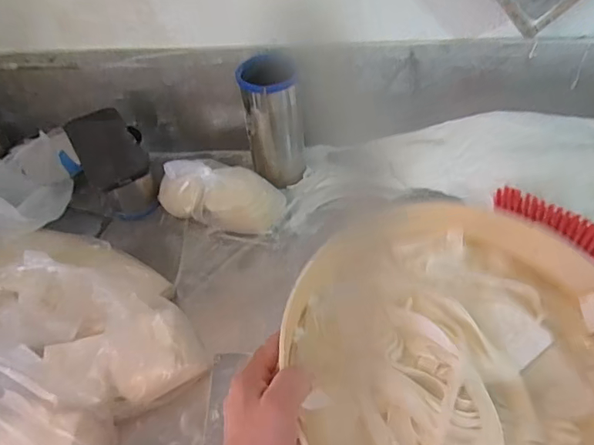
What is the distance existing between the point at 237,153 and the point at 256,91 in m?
0.22

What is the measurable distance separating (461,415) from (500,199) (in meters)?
0.49

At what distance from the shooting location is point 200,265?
2.393 feet

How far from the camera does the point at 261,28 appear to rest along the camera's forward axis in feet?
2.48

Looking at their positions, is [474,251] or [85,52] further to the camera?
[85,52]

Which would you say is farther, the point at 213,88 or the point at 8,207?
the point at 213,88

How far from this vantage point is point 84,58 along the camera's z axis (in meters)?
0.77

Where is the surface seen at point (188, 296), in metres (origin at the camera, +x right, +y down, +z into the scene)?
(-0.154, 0.106, 0.691)

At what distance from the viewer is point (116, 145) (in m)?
0.70

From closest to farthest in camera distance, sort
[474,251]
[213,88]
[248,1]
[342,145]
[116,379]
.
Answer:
[474,251]
[116,379]
[248,1]
[213,88]
[342,145]

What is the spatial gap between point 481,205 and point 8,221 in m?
0.71

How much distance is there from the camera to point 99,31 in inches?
28.86

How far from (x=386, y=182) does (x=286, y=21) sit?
1.013 feet

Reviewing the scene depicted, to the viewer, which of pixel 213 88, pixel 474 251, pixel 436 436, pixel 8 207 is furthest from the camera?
pixel 213 88

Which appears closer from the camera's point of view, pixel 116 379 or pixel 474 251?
pixel 474 251

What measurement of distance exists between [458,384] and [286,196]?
0.48 m

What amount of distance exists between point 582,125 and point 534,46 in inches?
7.36

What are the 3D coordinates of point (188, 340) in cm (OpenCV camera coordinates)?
(-13.2, 14.4, 59.2)

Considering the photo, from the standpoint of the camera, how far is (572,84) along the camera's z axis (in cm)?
79.5

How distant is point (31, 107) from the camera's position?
2.735 ft

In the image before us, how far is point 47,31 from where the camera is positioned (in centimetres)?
73.7

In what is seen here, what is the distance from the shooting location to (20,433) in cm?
47.6

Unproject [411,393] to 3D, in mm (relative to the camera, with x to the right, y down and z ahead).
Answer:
(90, 135, 378)
